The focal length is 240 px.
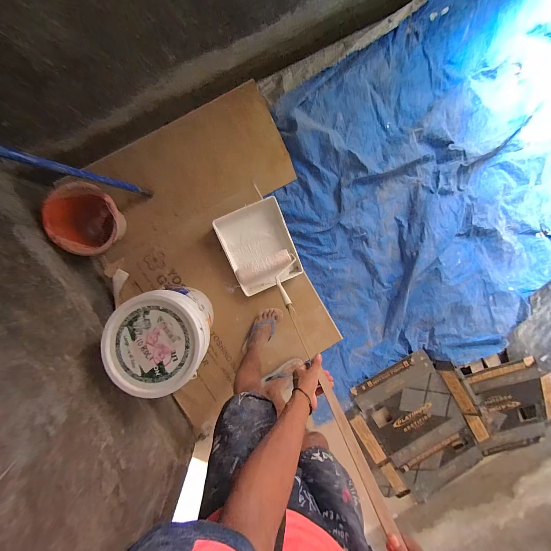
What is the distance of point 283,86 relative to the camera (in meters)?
1.030

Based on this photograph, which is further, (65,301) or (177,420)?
(177,420)

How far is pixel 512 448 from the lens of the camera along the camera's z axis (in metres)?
1.282

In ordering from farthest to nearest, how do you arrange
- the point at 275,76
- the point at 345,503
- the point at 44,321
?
the point at 275,76 → the point at 44,321 → the point at 345,503

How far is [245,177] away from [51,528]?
1160 millimetres

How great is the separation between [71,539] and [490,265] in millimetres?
1718

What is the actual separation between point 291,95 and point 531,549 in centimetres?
219.7

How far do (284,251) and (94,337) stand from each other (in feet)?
2.529

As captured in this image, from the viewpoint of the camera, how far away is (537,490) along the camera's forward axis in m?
1.139

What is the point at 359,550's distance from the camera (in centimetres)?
43.4

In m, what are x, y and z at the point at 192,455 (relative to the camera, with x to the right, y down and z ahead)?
(-0.370, 0.799, 1.077)

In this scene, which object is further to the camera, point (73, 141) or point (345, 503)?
point (73, 141)

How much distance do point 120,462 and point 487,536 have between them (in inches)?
60.97

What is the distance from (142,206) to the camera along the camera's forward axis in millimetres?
998

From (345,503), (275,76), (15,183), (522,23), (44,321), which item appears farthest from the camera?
(522,23)

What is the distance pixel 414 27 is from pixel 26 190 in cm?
171.5

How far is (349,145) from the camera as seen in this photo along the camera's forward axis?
1.092 metres

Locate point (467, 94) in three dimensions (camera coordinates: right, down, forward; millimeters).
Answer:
(877, -827, 1108)

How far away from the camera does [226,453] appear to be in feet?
1.610

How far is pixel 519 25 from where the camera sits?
1.127 metres

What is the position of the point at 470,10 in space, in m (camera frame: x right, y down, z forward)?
(0.858, -1.167, 1.070)

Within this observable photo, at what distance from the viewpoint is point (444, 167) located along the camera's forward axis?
1076mm
